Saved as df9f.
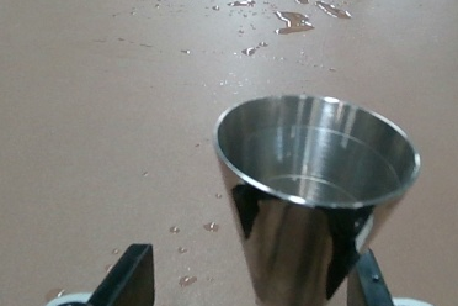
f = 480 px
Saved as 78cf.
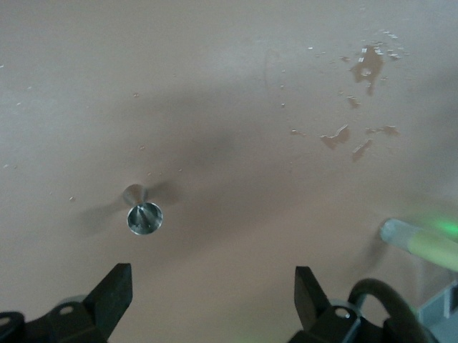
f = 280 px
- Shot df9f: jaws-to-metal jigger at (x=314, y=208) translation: 17 millimeters right / 48 millimeters up / 69 millimeters back
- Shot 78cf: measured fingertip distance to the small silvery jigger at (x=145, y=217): 248 millimeters
